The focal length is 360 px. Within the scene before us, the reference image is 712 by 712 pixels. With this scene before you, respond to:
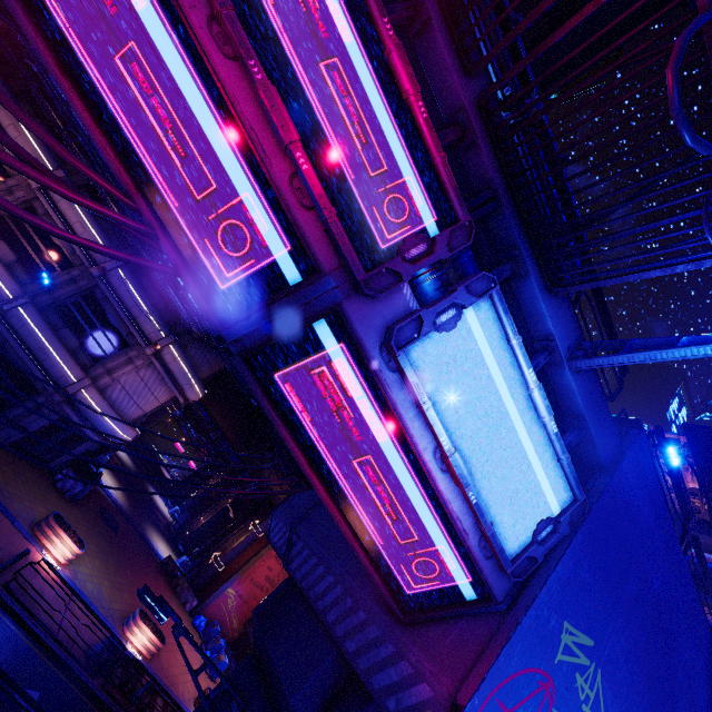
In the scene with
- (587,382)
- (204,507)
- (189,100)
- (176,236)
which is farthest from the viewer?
(204,507)

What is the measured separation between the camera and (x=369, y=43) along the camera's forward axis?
3.59 metres

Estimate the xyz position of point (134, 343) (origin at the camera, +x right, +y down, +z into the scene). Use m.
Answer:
(-12.75, -0.74, 20.45)

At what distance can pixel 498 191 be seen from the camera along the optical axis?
4926 mm

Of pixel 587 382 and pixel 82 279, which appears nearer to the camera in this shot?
pixel 587 382

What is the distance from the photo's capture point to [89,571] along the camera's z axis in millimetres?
17672

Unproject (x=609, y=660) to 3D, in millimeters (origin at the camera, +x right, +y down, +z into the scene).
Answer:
(4052, 4871, 5699)

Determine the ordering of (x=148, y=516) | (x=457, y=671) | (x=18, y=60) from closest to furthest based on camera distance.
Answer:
(x=457, y=671), (x=18, y=60), (x=148, y=516)

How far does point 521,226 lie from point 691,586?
27.2ft

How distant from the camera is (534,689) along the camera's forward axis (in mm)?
4777

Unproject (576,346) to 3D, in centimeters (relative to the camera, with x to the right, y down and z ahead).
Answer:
(355, -15, 572)

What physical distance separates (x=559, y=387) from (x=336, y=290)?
14.1 feet

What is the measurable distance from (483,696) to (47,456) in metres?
24.6

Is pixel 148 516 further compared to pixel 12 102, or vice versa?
pixel 148 516

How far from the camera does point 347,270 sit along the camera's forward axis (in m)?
3.88

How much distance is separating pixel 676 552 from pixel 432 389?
23.3 feet

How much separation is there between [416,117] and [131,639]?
2360 centimetres

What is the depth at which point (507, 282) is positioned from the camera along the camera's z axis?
5.65m

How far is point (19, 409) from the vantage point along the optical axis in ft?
58.6

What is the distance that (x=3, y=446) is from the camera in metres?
4.13

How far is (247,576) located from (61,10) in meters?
33.7

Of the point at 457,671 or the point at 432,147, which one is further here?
the point at 457,671

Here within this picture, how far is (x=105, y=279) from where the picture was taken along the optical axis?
19.5 meters
